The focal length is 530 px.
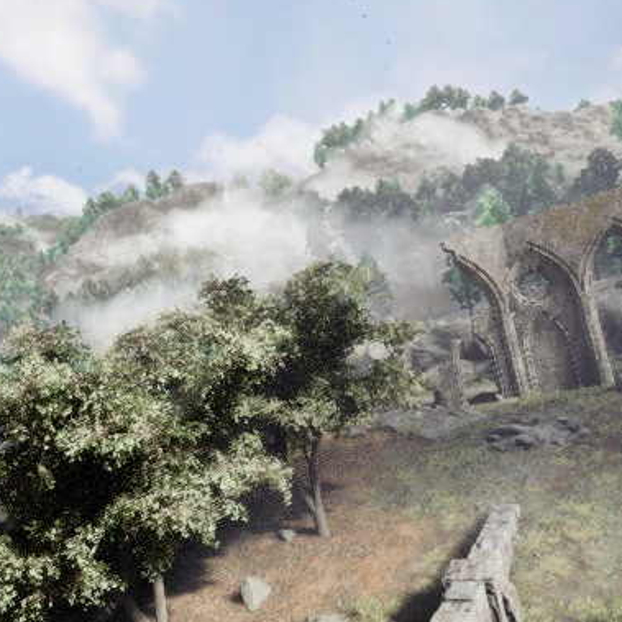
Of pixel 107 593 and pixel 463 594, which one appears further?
pixel 107 593

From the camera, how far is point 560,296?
30.0 meters

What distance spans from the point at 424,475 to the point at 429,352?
83.5 feet

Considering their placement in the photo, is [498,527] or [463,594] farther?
[498,527]

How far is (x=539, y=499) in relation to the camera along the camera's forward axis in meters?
18.2

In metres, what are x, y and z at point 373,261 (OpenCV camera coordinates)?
(8.95, -6.89, 80.20)

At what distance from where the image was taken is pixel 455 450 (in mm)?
24288

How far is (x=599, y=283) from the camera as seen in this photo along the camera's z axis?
45286mm

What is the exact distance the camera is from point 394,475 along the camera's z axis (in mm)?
22971

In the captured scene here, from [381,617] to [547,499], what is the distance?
785 cm

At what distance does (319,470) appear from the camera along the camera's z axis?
25516 mm

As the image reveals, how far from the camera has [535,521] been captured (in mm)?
16968

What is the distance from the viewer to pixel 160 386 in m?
14.7

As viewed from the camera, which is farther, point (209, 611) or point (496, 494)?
point (496, 494)

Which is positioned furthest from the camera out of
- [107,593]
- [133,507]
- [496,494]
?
[496,494]

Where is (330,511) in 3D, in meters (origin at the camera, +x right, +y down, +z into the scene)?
(0.77, 8.24, 20.89)

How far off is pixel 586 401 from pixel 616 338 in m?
17.8

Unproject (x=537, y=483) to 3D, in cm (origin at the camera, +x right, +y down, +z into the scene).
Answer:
(807, 628, 1913)

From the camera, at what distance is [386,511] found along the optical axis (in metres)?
19.9

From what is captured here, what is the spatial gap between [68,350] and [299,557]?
10713 mm

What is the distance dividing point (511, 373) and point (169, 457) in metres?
23.2

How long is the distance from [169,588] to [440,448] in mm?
13603

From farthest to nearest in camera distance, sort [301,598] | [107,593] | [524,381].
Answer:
[524,381]
[107,593]
[301,598]
